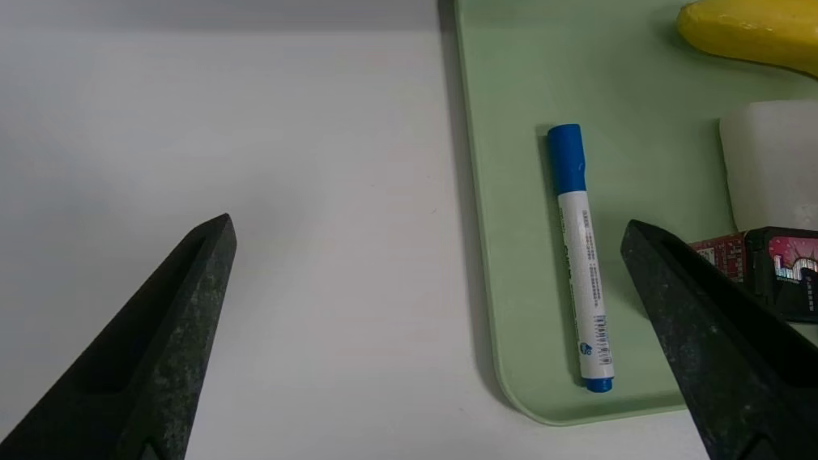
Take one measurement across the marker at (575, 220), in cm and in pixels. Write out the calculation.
Physical size ≈ 14.4 cm
Edges: (562, 125), (601, 392)
Size in the image = √((601 - 562)² + (392 - 125)²) = 270 px
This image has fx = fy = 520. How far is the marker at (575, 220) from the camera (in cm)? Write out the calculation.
Distance from the camera = focal length · physical size / size in the image = 520 · 14.4 / 270 = 27.7 cm
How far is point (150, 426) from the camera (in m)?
0.077
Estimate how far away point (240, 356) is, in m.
0.257
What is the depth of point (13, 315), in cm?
24.3
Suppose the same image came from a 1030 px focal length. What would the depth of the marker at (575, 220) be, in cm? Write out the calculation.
Distance from the camera = focal length · physical size / size in the image = 1030 · 14.4 / 270 = 54.9 cm
